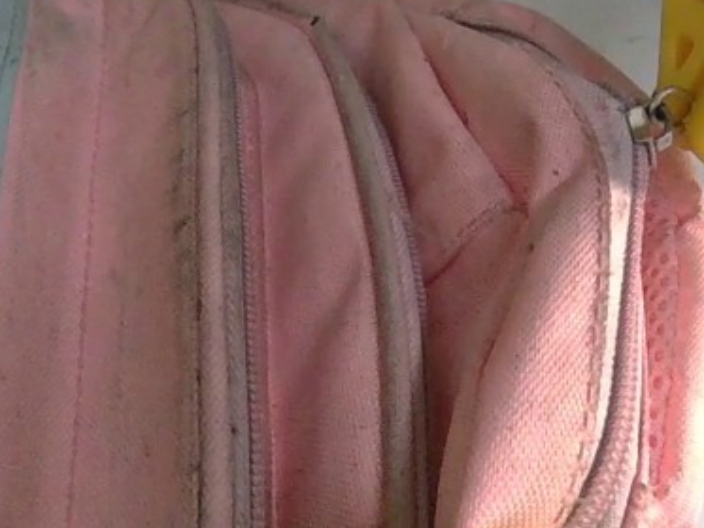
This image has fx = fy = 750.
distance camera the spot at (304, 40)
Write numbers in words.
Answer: Seventeen centimetres
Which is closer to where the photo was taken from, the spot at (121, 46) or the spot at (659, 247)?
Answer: The spot at (659, 247)
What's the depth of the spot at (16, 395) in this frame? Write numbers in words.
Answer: Twelve centimetres
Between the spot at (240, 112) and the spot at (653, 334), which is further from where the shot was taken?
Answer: The spot at (240, 112)
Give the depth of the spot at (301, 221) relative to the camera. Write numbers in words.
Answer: Fourteen centimetres
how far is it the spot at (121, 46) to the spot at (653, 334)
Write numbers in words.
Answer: Twelve centimetres
